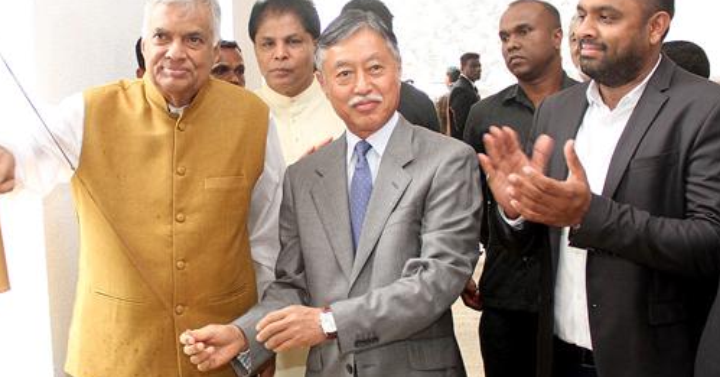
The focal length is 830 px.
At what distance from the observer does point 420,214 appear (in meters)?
2.01

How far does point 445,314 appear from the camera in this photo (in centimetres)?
207

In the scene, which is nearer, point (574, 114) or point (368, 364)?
point (368, 364)

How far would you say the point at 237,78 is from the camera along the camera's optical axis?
11.4ft

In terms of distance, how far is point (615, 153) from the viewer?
2.11 metres

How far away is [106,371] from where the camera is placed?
2.07 metres

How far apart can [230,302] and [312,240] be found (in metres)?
0.31

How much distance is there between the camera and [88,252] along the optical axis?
212 cm

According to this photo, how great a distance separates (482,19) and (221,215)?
47.9 ft

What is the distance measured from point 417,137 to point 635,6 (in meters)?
0.65

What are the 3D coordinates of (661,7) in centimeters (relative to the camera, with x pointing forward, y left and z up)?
(217, -77, 46)

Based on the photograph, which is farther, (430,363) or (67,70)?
(67,70)

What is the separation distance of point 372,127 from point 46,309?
1.16 metres

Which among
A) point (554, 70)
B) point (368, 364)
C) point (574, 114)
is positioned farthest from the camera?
point (554, 70)

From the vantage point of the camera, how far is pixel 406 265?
6.42 feet

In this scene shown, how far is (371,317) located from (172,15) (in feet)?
2.94

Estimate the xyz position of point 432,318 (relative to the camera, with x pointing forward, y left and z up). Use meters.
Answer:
(1.94, -0.17, -0.30)

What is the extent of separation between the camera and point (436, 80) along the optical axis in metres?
16.0

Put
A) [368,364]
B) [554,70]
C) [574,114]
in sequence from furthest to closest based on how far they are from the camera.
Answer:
[554,70]
[574,114]
[368,364]

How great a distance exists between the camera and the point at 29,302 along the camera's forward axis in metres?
2.43

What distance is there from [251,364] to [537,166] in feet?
2.73

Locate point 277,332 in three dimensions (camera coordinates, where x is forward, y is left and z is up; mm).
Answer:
(1855, 185, -324)
